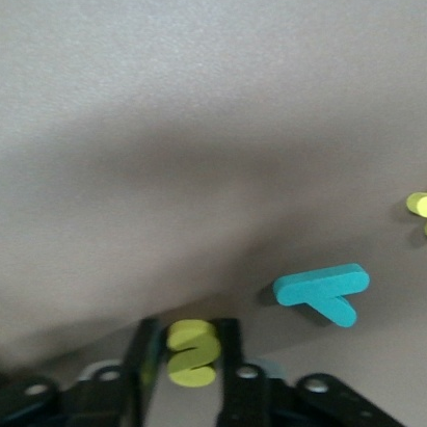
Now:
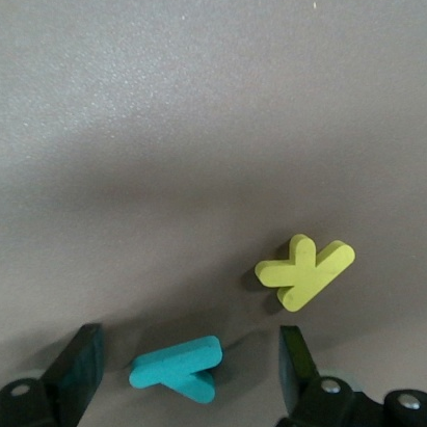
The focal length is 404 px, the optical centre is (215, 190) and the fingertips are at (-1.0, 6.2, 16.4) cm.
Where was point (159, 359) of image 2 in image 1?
[305, 280]
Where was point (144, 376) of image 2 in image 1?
[291, 295]
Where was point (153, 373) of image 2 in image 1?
[299, 293]
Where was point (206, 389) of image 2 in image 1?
[348, 312]
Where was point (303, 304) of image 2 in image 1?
out of view
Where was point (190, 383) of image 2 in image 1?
[334, 306]
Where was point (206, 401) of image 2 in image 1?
[347, 325]
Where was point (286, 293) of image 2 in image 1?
out of view
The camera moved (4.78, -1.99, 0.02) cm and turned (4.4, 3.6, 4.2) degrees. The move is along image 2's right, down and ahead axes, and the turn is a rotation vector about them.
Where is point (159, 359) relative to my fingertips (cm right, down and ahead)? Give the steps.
Match in image 1: (305, 280)
Lens distortion: small
Without the rotation = (305, 280) rotated by (-4.4, -3.6, -4.2) degrees = (288, 306)
Parallax in x = 288 − 159 = 129 px
Pixels from centre = 288 − 215 = 73 px
Depth = (focal length × move right − pixels from centre × move ahead) / parallax = (404 × 4.78 − 73 × 0.02) / 129 = (1931.12 − 1.46) / 129 = 1929.66 / 129 = 15.0 cm
Right of the camera = (x − centre x) × depth / focal length = (159 − 215) × 15.0 / 404 = -2.1 cm
Down from the camera = (y − centre y) × depth / focal length = (359 − 190) × 15.0 / 404 = 6.3 cm
Offset = (right, down, depth) − fingertips = (-2.1, 6.3, 15.0) − (-1.0, 6.2, 16.4) = (-1.1, 0.1, -1.4) cm
Would closing now pinch that exact spot? yes
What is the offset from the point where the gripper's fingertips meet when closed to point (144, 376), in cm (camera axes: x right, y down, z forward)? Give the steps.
Match in image 1: (291, 295)
Lens distortion: small
Without the rotation = (291, 295) rotated by (-4.4, -3.6, -4.2) degrees = (275, 322)
Parallax in x = 275 − 144 = 131 px
Pixels from centre = 275 − 215 = 60 px
Depth = (focal length × move right − pixels from centre × move ahead) / parallax = (404 × 4.78 − 60 × 0.02) / 131 = (1931.12 − 1.2) / 131 = 1929.92 / 131 = 14.7 cm
Right of the camera = (x − centre x) × depth / focal length = (144 − 215) × 14.7 / 404 = -2.6 cm
Down from the camera = (y − centre y) × depth / focal length = (376 − 190) × 14.7 / 404 = 6.8 cm
Offset = (right, down, depth) − fingertips = (-2.6, 6.8, 14.7) − (-1.0, 6.2, 16.4) = (-1.6, 0.6, -1.7) cm
Would closing now pinch that exact spot? yes
